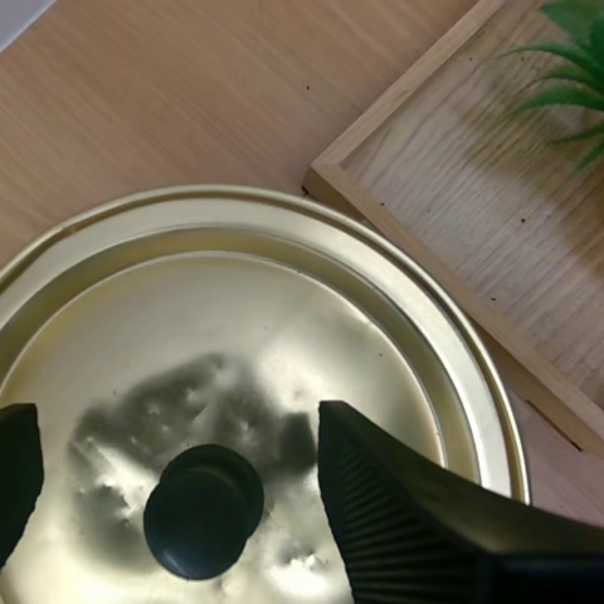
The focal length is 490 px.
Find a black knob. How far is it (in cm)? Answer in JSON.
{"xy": [204, 511], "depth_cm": 10.4}
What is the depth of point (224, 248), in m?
0.142
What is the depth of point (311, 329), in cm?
13.8
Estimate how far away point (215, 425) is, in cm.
13.1
